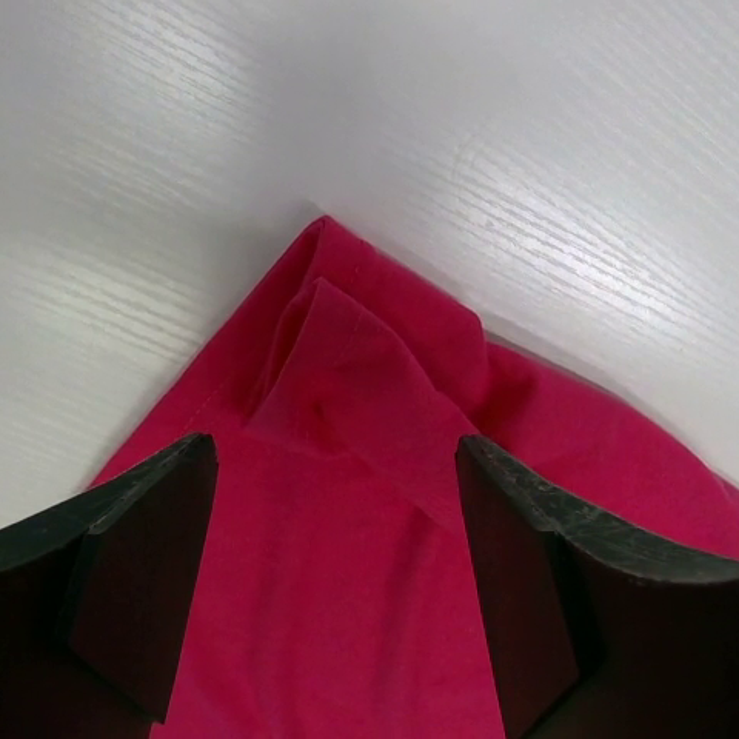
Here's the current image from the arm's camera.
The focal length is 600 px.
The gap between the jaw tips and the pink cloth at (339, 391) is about 5.2 cm.
